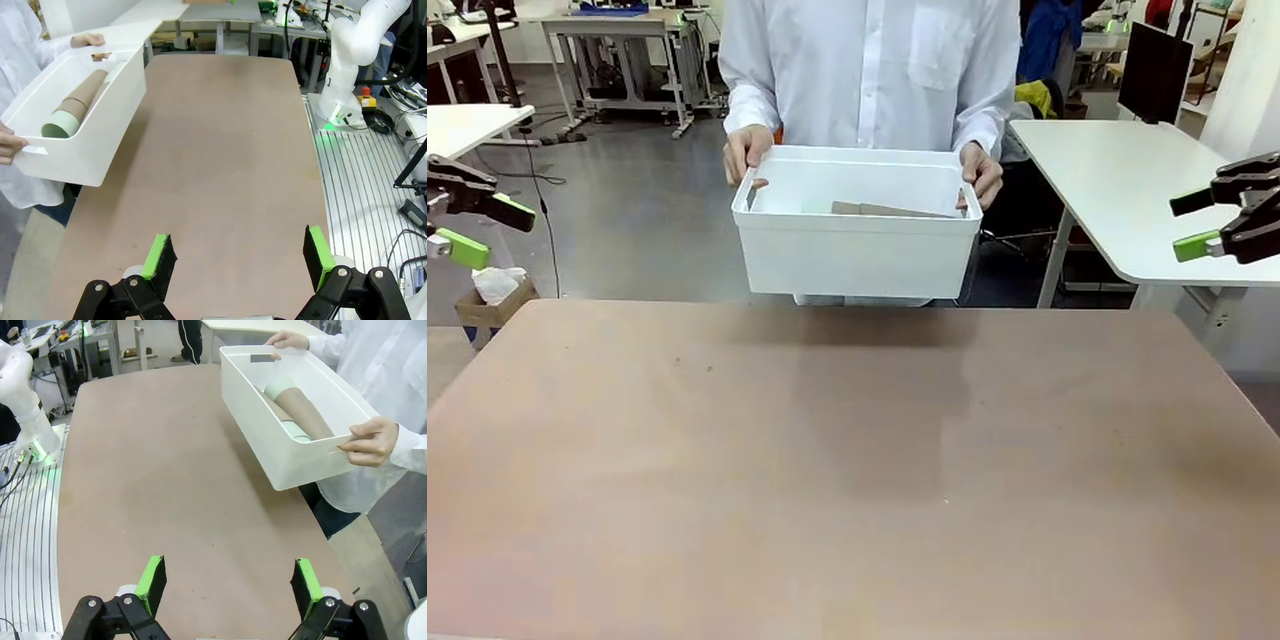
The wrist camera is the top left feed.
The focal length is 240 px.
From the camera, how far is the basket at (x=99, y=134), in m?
0.395 meters
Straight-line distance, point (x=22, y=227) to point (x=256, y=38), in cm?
247.4 centimeters
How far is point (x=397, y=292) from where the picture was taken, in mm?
64 millimeters
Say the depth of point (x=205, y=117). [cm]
71.5 centimeters
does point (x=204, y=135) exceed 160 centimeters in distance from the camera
no
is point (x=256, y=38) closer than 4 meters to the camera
yes
